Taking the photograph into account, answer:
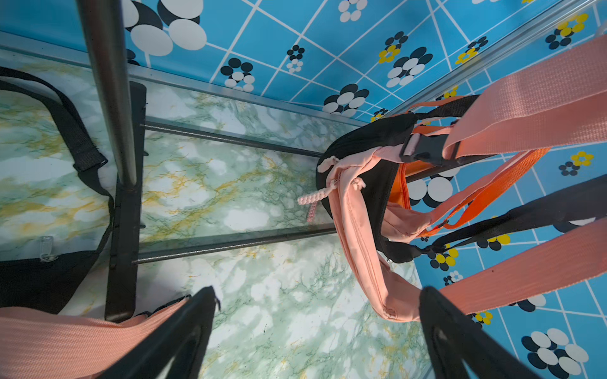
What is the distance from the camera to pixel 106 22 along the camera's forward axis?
0.100m

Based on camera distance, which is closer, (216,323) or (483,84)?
(216,323)

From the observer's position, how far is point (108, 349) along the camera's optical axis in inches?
7.56

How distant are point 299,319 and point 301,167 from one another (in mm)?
309

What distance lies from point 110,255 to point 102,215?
5.4 centimetres

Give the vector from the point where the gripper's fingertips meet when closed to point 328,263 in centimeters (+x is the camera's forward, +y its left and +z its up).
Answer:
(40.0, -3.5, -13.6)

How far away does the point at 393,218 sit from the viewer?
0.369 m

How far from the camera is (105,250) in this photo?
269 millimetres

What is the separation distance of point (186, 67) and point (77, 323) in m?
0.396

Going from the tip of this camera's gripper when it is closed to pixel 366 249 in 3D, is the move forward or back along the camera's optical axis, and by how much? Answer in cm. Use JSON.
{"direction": "forward", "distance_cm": 18.5}

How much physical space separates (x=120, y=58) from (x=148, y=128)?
0.259m

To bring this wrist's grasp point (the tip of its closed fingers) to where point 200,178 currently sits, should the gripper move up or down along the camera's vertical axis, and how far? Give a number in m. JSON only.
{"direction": "up", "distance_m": 0.050}

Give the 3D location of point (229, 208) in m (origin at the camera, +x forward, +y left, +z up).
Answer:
(0.388, 0.153, -0.052)

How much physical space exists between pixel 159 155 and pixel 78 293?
188 millimetres

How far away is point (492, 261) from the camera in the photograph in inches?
24.68

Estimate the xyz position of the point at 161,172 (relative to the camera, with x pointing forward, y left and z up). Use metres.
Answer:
(0.336, 0.241, 0.009)

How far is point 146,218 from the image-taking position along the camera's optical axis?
0.307 metres

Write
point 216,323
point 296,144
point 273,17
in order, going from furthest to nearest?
point 296,144, point 273,17, point 216,323

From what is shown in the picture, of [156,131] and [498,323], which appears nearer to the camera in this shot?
[156,131]

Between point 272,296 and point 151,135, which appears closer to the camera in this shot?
point 151,135

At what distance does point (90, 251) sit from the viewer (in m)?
0.246

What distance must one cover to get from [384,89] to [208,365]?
72.3 cm

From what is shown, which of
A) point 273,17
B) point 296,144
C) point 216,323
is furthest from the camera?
point 296,144

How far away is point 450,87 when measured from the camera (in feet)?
2.229

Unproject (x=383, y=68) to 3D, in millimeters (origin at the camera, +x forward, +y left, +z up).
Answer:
(564, -184, 274)

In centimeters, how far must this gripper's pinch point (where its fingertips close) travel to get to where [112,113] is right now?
18.3

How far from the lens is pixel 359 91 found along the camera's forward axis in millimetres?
638
